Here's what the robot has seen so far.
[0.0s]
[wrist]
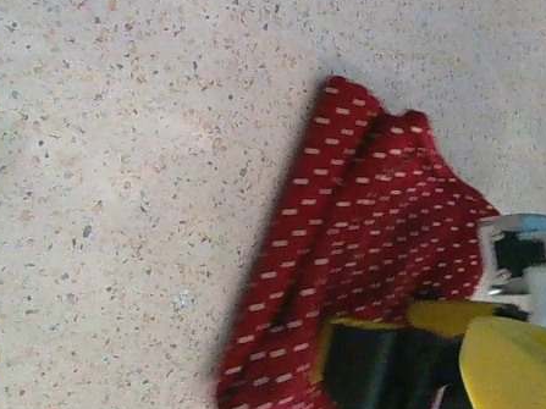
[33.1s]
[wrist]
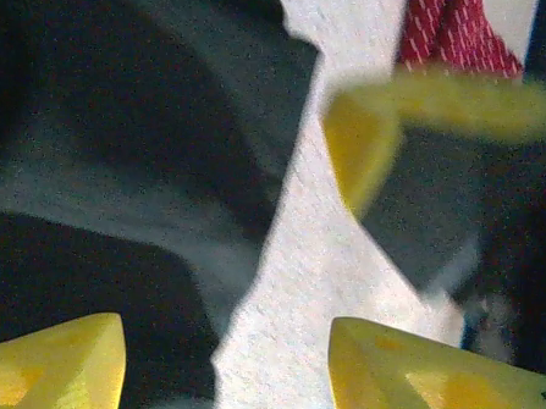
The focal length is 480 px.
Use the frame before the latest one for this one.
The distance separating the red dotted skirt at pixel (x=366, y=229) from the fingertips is 223 mm.
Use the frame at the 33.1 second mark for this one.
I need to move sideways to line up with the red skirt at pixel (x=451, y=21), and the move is 186 mm to the right.
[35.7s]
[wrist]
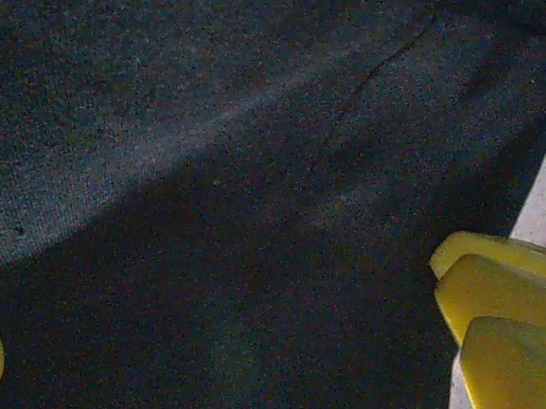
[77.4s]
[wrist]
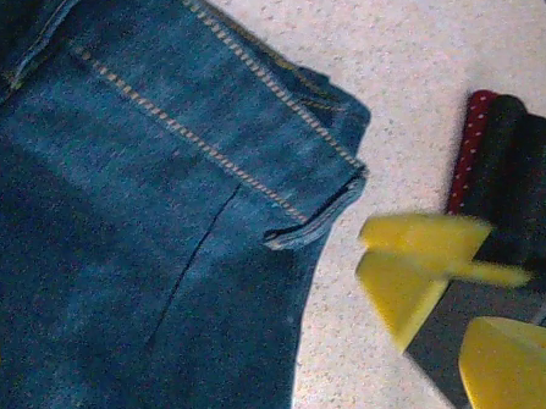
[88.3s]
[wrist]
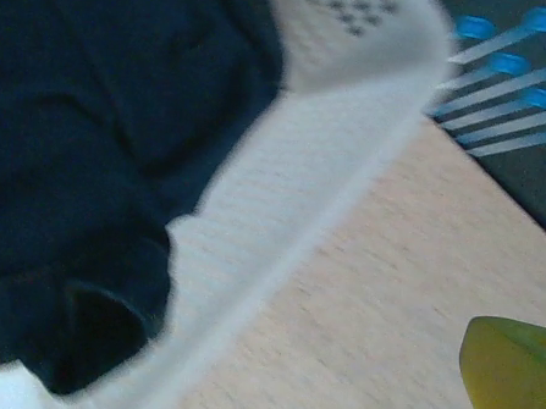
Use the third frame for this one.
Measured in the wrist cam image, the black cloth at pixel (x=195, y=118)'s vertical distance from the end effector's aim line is 31 mm up.
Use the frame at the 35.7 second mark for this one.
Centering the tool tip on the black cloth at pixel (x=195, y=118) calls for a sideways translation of 8 mm to the left.
